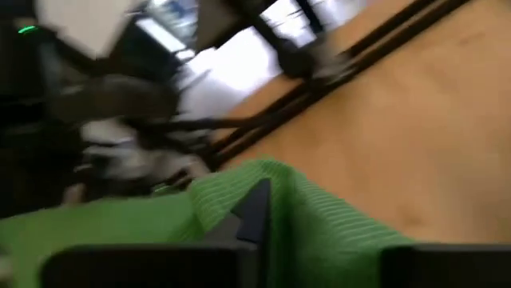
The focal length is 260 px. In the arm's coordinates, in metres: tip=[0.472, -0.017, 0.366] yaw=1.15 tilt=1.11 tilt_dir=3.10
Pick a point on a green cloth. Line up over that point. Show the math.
Green cloth: at (329, 241)
Where the gripper would land: (429, 286)
Offset right in the image: about 0.025 m (as if seen from straight overhead; perspective puts the point's pixel left of the landing spot)
Offset up in the image: about -0.031 m (as if seen from straight overhead; perspective puts the point's pixel above the landing spot)
Image right, in the arm's axes = (cos(yaw), sin(yaw)) = (cos(1.15), sin(1.15)) = (0.408, 0.913)
Image up, in the arm's axes = (-sin(yaw), cos(yaw)) = (-0.913, 0.408)
Move = offset right * image right + offset up * image up = 0.025 * (0.408, 0.913) + (-0.031) * (-0.913, 0.408) = (0.039, 0.010) m
New position = tip + move = (0.472, -0.017) + (0.039, 0.010) = (0.511, -0.007) m
Length of the move = sqrt(0.039^2 + 0.010^2) = 0.040 m
Lined up already (within 0.02 m)? 0.040 >= 0.02, so no
